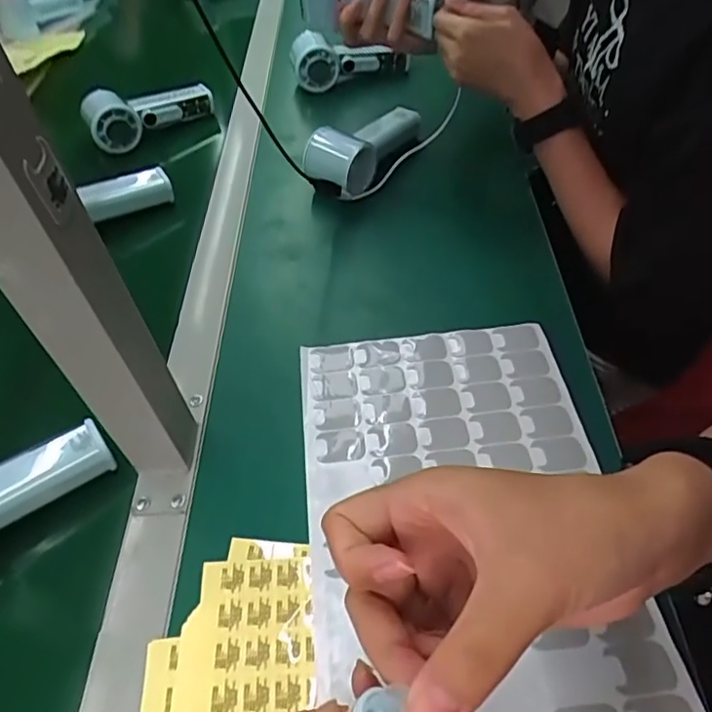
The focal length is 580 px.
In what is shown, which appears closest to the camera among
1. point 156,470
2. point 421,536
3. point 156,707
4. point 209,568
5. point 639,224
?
point 421,536

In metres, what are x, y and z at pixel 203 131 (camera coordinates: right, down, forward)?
(-0.195, -0.287, 0.741)

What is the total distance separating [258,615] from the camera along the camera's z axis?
13.53 inches

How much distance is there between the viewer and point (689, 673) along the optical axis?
30.4cm

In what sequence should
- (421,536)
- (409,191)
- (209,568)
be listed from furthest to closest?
(409,191), (209,568), (421,536)

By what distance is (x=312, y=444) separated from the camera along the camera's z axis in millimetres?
412

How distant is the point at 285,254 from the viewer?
549 mm

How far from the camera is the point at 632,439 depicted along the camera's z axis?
765mm

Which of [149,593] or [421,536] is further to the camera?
[149,593]

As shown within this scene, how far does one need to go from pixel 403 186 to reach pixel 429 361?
0.710 ft

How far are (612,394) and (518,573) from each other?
0.566 meters

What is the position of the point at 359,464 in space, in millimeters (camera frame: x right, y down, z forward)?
(2, 76, 403)

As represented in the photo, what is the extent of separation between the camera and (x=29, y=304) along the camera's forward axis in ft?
0.935

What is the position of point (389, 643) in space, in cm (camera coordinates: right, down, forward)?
(1.1, 9.8, 19.7)

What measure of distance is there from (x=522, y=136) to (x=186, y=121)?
401 mm

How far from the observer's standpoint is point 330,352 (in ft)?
1.525

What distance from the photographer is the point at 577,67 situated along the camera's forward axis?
60.7cm

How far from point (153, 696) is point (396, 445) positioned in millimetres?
208

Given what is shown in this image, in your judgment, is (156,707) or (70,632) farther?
(70,632)

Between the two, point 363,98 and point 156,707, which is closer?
point 156,707

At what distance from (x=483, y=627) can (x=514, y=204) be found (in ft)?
1.700

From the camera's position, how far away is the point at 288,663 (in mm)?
326

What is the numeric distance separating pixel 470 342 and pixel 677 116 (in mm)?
230
